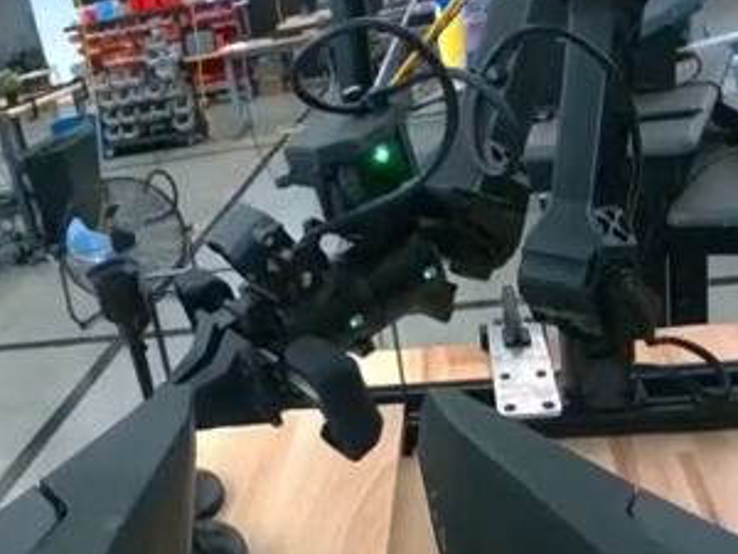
Query: Which has the larger depth value, the point at <116, 471> or the point at <532, 52>?
(A) the point at <116, 471>
(B) the point at <532, 52>
Result: (B) the point at <532, 52>
Query: Which is closest to the camera between the point at <242, 193> and the point at <382, 119>?
(A) the point at <382, 119>
(B) the point at <242, 193>
Result: (A) the point at <382, 119>
Query: Between the point at <202, 126> and the point at <532, 52>, what's the distance?
(A) 3086 mm
(B) 1903 mm
(C) 1174 mm
(D) 5003 mm
Result: (D) 5003 mm
Query: Quick check: how far is the point at <382, 119> from the point at <116, 471>?
(A) 414 mm
(B) 620 mm
Result: (A) 414 mm
